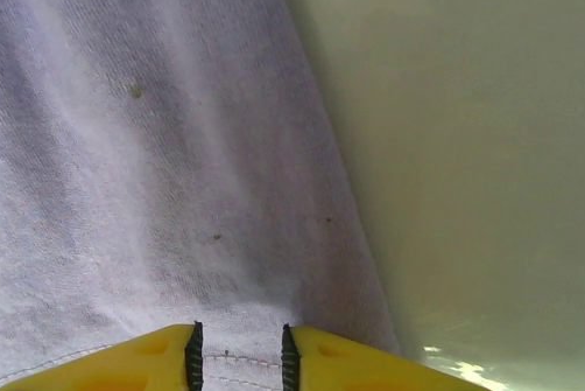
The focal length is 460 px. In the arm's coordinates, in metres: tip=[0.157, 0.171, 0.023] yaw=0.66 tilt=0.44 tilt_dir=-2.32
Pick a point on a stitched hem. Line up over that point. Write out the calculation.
Stitched hem: at (237, 358)
Spot straight below the gripper: (262, 312)
Error right in the picture: about -0.007 m
Error up in the picture: about -0.021 m
Picture right, in the arm's axes = (cos(yaw), sin(yaw)) = (cos(0.66), sin(0.66)) = (0.790, 0.613)
Picture up, in the arm's axes = (-sin(yaw), cos(yaw)) = (-0.613, 0.790)
Move = error right * picture right + error up * picture up = -0.007 * (0.790, 0.613) + (-0.021) * (-0.613, 0.790) = (0.007, -0.021) m
New position = tip + move = (0.157, 0.171) + (0.007, -0.021) = (0.164, 0.150) m
Length of the move = sqrt(0.007^2 + (-0.021)^2) = 0.022 m
Lined up before moving (within 0.02 m)? 0.022 >= 0.02, so no
